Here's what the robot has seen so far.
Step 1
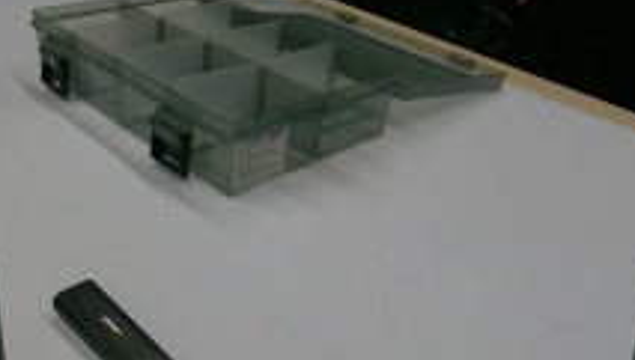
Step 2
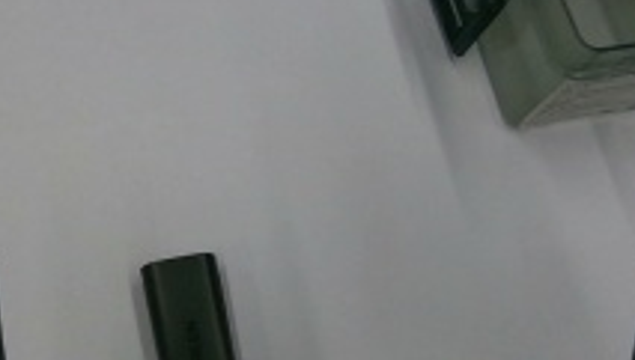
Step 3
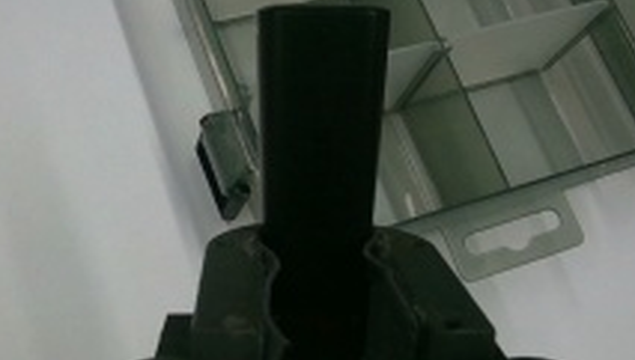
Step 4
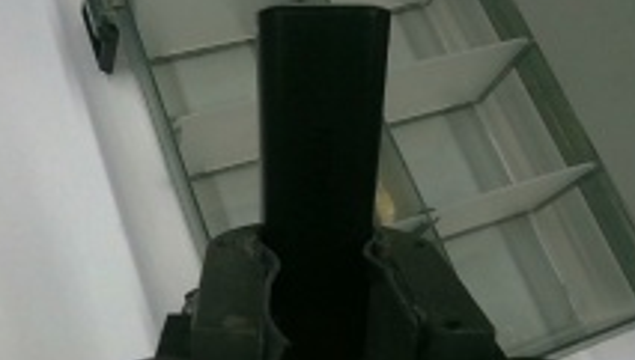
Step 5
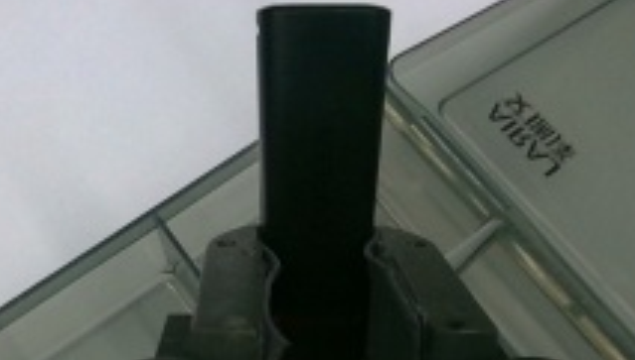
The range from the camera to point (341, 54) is 7.6 centimetres.
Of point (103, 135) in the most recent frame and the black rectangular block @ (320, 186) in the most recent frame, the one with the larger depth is point (103, 135) in the most recent frame.
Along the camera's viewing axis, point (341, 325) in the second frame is 16.3 centimetres out.
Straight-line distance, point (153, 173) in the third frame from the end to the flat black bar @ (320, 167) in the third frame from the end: 13.8 centimetres.
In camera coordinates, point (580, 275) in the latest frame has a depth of 15.7 centimetres.
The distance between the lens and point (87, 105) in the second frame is 17.4 centimetres.
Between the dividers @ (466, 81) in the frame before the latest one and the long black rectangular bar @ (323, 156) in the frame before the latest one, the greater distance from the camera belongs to the dividers.
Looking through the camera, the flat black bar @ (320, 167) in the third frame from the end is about 8.0 centimetres away.
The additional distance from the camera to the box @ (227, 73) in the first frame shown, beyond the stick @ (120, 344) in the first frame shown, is 13.0 centimetres.
